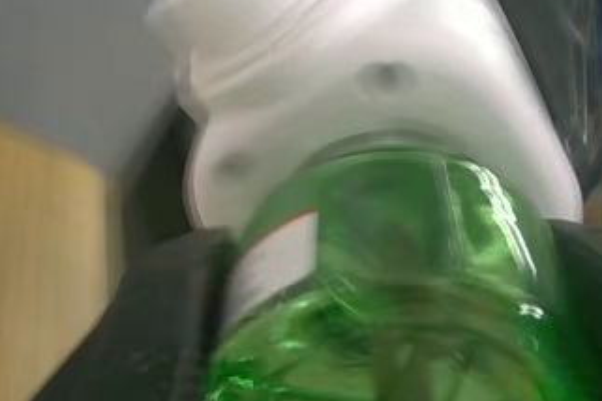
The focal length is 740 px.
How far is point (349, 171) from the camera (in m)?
0.089
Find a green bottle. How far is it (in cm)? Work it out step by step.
Position in the image: (400, 386)
Edges: (225, 336), (587, 353)
Span in pixels = √((587 - 225)² + (353 - 336)²) = 362 px
True span ≈ 3.8 cm
Depth = focal length × true span / span in pixels = 740 × 3.8 / 362 = 7.8 cm
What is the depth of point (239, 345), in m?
0.077
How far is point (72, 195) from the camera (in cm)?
51.0
